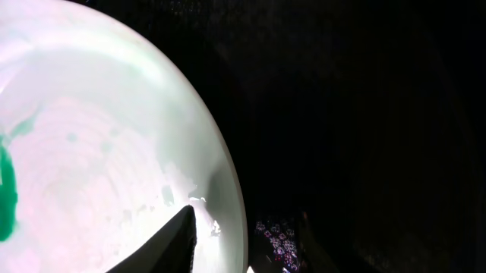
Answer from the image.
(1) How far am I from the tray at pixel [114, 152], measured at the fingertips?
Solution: 7 cm
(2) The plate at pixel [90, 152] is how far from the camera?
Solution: 12 cm
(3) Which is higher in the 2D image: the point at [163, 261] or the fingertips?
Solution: the fingertips
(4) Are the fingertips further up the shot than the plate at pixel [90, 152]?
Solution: no
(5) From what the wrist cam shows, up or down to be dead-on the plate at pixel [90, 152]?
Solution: up
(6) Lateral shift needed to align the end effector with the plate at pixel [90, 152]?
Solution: left by 7 cm
